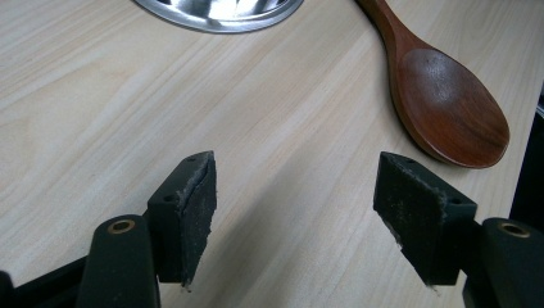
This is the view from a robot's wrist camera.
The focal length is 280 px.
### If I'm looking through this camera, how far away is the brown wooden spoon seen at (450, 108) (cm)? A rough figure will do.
About 19 centimetres.

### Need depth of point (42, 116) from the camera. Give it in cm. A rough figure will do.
About 14 centimetres.

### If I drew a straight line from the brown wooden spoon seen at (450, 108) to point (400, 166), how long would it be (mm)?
About 134 millimetres.

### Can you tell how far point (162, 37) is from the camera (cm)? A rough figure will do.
About 17 centimetres.

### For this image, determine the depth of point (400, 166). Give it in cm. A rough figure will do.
About 9 centimetres.

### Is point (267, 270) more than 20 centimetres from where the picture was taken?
No.

